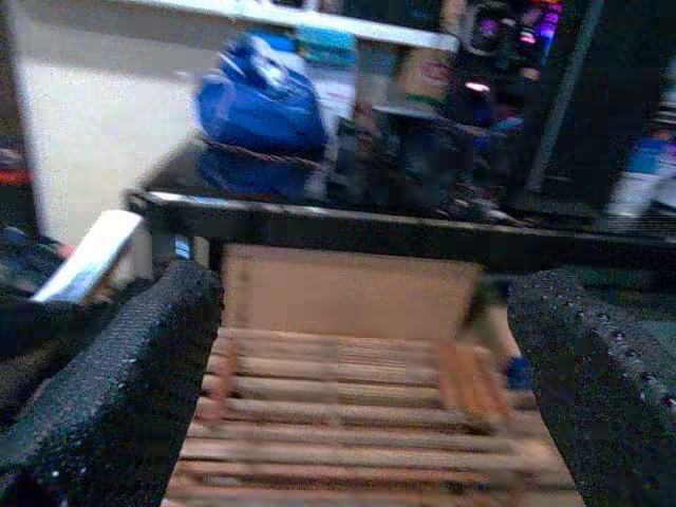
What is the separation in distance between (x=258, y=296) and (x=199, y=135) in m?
0.459

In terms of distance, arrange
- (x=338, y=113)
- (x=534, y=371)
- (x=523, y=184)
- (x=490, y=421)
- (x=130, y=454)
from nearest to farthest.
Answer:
(x=130, y=454) < (x=534, y=371) < (x=490, y=421) < (x=523, y=184) < (x=338, y=113)

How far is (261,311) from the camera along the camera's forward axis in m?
0.819

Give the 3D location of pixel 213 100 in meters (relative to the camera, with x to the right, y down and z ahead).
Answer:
(-0.273, -0.328, 0.945)

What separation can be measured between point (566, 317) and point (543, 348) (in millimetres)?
11

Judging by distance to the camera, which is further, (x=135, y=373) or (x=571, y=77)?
(x=571, y=77)

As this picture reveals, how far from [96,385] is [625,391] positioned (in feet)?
0.253

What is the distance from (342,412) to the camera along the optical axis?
0.633m

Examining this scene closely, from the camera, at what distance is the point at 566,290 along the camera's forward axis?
0.275ft

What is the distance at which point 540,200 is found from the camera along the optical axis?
32.23 inches

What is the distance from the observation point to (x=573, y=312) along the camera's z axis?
3.07 inches

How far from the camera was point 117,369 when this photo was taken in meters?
0.062

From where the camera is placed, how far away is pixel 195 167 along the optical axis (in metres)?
0.838

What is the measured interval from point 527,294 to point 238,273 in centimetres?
72.1

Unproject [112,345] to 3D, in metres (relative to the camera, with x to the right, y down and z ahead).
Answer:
(-0.035, 0.015, 0.066)

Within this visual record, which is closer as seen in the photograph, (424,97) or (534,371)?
(534,371)

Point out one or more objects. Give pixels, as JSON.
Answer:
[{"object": "pale strip", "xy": [94, 258]}]

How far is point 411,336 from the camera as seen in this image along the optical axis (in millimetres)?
862
